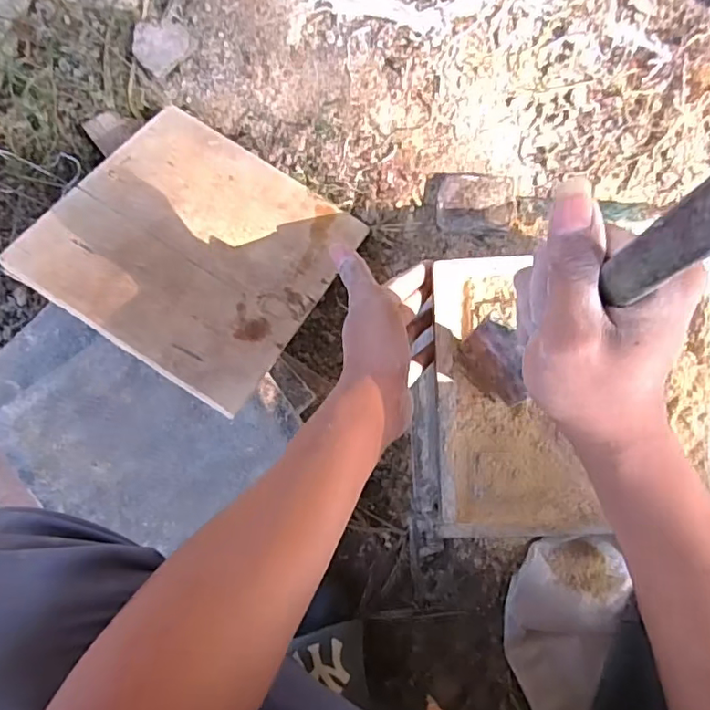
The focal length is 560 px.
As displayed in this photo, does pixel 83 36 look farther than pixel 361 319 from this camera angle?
Yes

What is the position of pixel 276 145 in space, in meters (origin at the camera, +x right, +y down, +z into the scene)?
(-0.086, -0.217, 0.616)

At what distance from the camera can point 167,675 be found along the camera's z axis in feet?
0.733

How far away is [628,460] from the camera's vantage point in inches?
10.85

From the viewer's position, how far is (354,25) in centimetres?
62.4

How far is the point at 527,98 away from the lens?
63.2 cm

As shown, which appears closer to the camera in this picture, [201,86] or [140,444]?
[140,444]

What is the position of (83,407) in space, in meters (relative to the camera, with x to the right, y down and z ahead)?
(-0.257, 0.050, 0.503)

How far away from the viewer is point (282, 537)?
0.936ft

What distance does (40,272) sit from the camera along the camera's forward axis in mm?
463

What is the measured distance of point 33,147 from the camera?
58.2 centimetres

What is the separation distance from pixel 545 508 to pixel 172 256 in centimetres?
39.2

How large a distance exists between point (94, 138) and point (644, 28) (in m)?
0.568

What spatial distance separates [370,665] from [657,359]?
0.459 meters

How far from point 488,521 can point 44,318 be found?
453mm

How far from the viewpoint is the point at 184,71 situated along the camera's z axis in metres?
0.605

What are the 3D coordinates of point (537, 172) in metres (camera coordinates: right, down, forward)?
(0.183, -0.183, 0.621)

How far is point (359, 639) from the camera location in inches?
21.86

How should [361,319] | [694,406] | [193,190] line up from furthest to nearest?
[193,190] → [694,406] → [361,319]

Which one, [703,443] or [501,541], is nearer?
[703,443]

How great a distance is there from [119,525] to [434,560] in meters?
0.327

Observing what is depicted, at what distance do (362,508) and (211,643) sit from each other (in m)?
0.356

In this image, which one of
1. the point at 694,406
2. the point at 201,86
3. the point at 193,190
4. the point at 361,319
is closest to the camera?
the point at 361,319
